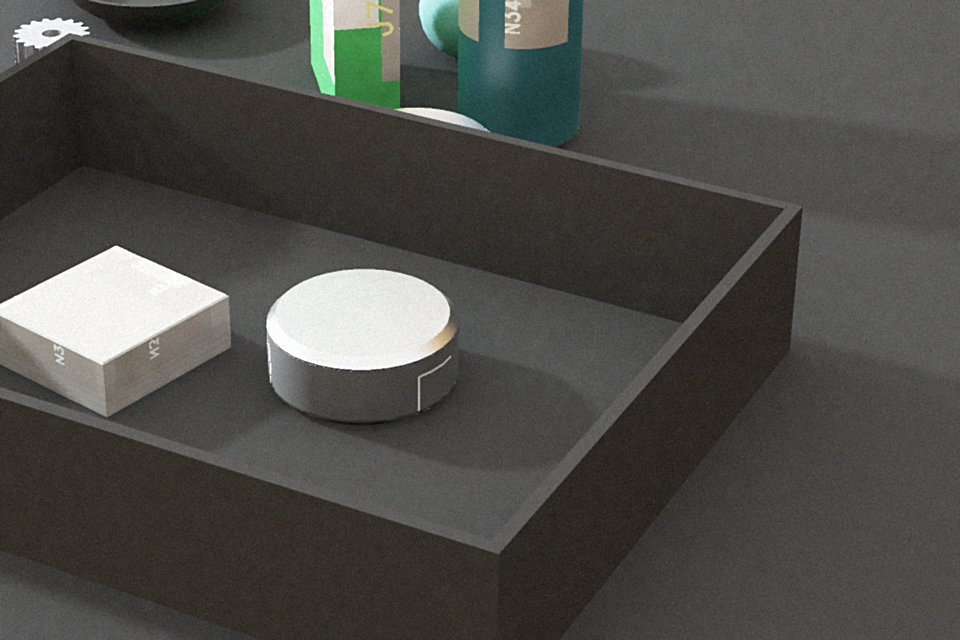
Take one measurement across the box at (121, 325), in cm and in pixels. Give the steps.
Physical span ≈ 9.0 cm
Edge pixels: (24, 375), (203, 285)
Span in pixels = √((203 - 24)² + (375 - 285)²) = 200 px
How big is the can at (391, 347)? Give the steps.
Physical span ≈ 8.4 cm
Edge pixels: (267, 347), (458, 347)
Span in pixels = 458 - 267 = 191 px
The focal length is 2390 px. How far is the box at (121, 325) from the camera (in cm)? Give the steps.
Distance = focal length × physical span / span in pixels = 2390 × 9.0 / 200 = 107.5 cm
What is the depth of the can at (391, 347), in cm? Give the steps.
Distance = focal length × physical span / span in pixels = 2390 × 8.4 / 191 = 105.1 cm
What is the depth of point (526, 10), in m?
1.23
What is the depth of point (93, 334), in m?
1.05
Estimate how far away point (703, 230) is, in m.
1.09
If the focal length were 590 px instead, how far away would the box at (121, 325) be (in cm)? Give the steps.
Distance = focal length × physical span / span in pixels = 590 × 9.0 / 200 = 26.6 cm
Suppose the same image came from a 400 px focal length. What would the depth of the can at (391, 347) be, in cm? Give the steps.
Distance = focal length × physical span / span in pixels = 400 × 8.4 / 191 = 17.6 cm
